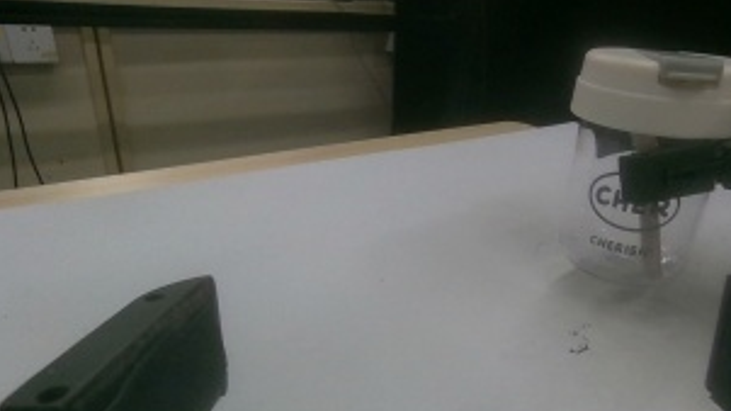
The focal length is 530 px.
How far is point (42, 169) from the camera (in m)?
1.282
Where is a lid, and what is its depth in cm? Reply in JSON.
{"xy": [664, 88], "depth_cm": 22.9}
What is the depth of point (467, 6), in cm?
140.0
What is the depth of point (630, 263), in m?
0.281
